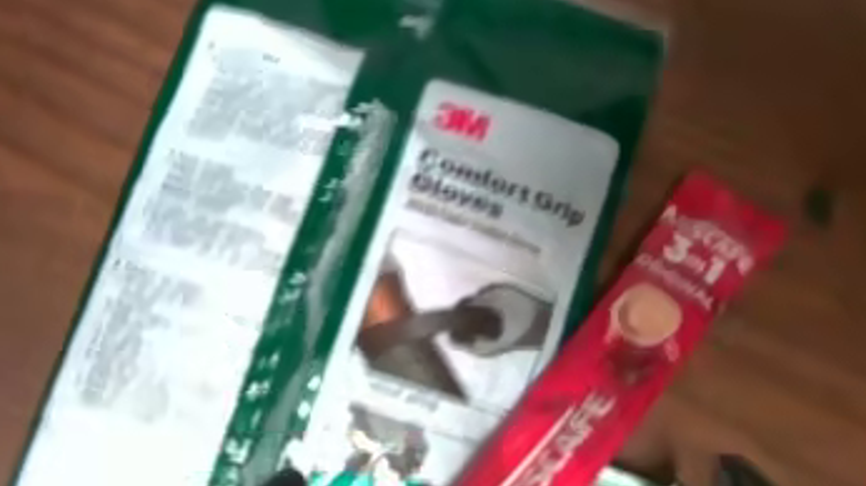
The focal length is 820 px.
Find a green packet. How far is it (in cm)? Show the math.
Pixel: (339, 289)
Opposite edges: (91, 278), (485, 433)
Size in pixels = √((485 − 91)² + (433 − 278)²) = 423 px
Real size ≈ 11.5 cm
Depth = focal length × real size ÷ size in pixels = 820 × 11.5 ÷ 423 = 22.3 cm
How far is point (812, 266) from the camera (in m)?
0.248
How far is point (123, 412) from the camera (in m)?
0.213
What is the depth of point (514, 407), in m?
0.222
